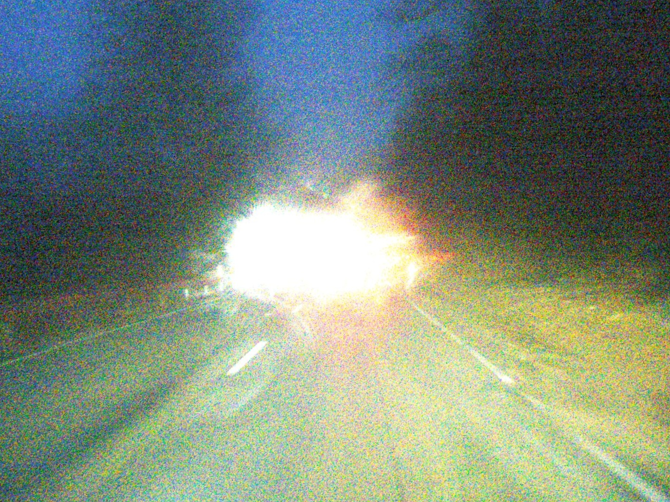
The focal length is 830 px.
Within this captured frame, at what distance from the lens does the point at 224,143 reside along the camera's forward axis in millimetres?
61251

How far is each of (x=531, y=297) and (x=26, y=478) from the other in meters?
15.6

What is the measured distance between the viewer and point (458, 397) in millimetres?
9046

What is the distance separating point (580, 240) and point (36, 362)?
54.7ft

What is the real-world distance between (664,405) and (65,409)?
596cm

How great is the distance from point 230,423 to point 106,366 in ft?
14.9

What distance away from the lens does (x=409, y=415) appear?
8.03 m

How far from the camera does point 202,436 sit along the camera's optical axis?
7.30m

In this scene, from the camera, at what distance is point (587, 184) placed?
78.4ft

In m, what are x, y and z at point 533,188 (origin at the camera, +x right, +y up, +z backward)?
(8.01, 2.42, -33.16)

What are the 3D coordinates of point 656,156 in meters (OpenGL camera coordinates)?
(7.37, 2.07, -18.65)

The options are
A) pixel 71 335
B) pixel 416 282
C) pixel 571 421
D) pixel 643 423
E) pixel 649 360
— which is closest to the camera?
pixel 643 423

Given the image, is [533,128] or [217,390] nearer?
[217,390]

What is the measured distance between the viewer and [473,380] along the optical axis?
10.6 metres

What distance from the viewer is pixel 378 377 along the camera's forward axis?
406 inches

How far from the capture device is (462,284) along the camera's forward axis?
32.1 meters

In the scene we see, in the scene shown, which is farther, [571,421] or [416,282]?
[416,282]

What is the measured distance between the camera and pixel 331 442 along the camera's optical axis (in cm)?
709

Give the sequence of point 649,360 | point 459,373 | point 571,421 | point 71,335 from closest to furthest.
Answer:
point 571,421
point 649,360
point 459,373
point 71,335

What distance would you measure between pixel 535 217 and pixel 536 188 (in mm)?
1252

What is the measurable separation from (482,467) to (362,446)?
43.6 inches

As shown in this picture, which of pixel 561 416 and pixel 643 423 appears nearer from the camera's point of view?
pixel 643 423

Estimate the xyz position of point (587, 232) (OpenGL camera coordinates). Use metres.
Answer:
(7.45, 0.54, -24.19)
